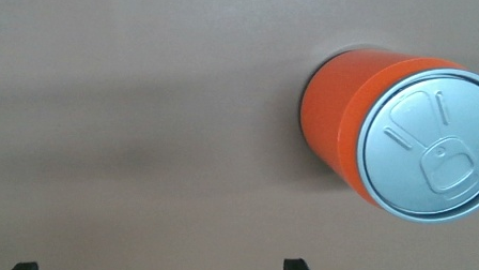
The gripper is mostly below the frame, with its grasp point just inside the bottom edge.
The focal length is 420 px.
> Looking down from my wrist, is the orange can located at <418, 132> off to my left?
No.
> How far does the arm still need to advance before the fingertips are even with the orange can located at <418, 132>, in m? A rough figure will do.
0.26 m.
